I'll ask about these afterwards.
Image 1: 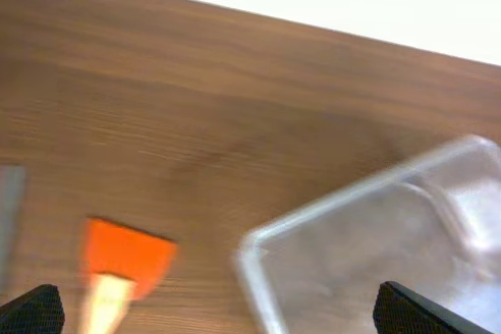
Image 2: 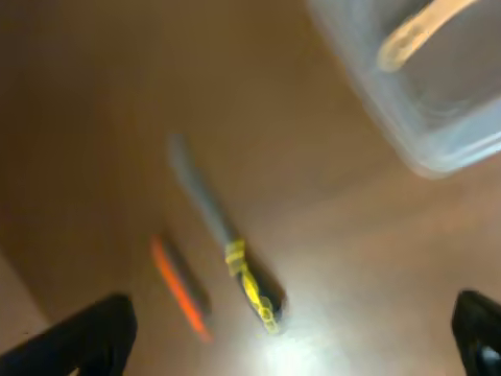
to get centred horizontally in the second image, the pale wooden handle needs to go left.
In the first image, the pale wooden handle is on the left.
